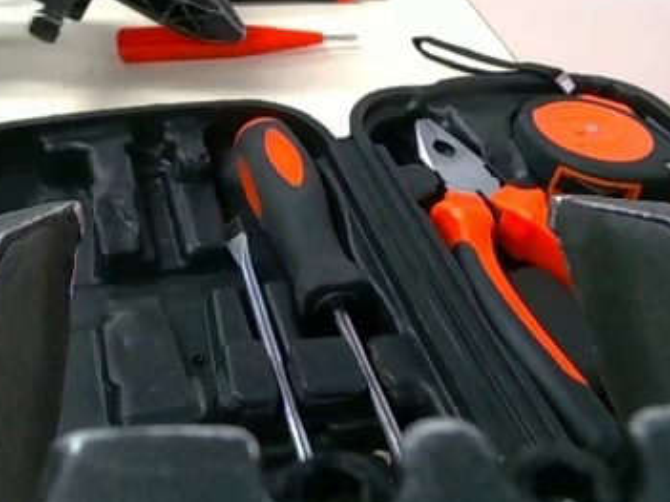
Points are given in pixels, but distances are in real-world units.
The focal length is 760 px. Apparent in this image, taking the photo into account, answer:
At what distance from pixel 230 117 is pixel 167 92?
0.08 m

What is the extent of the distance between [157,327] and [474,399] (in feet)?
0.29

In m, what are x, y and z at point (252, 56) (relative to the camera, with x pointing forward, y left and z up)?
(0.396, 0.044, 0.105)

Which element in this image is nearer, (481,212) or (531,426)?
(531,426)

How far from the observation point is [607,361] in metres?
0.09

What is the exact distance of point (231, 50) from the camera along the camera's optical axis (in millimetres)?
384

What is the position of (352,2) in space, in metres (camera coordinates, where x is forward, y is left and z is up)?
(0.475, -0.011, 0.159)

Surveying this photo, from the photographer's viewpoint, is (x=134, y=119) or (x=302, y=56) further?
(x=302, y=56)

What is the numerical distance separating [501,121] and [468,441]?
27.9 cm

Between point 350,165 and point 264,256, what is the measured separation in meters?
0.05

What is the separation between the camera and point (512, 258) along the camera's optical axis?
0.26 metres

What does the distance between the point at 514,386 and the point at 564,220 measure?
4.68 inches

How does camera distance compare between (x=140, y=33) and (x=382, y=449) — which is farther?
(x=140, y=33)

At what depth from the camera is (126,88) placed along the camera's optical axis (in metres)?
0.35

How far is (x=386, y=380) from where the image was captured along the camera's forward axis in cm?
21.5

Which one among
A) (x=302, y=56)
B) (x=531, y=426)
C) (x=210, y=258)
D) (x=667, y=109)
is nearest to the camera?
(x=531, y=426)

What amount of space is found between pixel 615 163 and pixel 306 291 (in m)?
0.14

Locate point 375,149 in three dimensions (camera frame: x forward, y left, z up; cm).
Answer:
(27.9, -1.4, 3.8)

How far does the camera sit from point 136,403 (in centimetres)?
19.4

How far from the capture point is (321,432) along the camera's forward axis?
20.7 centimetres

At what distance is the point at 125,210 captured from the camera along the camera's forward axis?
0.25 meters

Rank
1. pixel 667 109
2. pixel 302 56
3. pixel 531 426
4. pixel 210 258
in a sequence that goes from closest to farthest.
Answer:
pixel 531 426 < pixel 210 258 < pixel 667 109 < pixel 302 56

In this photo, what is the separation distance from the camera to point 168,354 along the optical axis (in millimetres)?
208
